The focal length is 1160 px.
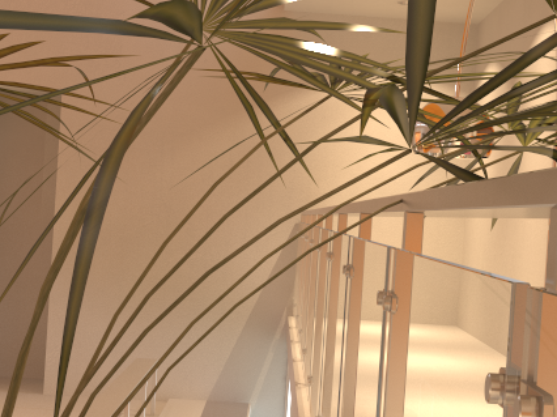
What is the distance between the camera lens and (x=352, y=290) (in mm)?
2631

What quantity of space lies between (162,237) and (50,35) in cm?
195

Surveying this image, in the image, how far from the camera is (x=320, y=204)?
9923mm

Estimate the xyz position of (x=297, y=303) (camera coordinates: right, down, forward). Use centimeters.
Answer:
(13, 67, 807)

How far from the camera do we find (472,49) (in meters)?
9.93

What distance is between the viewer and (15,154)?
35.4 ft

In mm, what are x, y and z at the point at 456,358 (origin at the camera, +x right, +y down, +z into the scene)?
(172, 145, 1110)

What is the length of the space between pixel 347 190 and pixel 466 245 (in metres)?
1.12

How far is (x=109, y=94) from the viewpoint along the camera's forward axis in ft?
32.6

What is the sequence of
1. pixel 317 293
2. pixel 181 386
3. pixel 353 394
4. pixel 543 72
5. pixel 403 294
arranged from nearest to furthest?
1. pixel 403 294
2. pixel 353 394
3. pixel 317 293
4. pixel 543 72
5. pixel 181 386

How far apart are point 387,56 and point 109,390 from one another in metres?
4.01

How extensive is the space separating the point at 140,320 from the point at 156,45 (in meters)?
2.35

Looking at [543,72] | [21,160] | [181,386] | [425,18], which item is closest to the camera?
[425,18]

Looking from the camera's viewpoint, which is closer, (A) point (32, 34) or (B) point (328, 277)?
(B) point (328, 277)

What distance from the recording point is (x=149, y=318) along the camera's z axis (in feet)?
32.5

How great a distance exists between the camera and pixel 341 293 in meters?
3.02

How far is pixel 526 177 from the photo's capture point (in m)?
0.96

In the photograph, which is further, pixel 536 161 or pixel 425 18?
pixel 536 161

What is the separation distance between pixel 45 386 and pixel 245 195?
235 cm

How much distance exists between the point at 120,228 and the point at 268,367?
1.74 meters

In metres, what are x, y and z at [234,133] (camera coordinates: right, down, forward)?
(-0.37, -0.63, 9.93)

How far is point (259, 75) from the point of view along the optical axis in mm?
2638

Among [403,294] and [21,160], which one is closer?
[403,294]
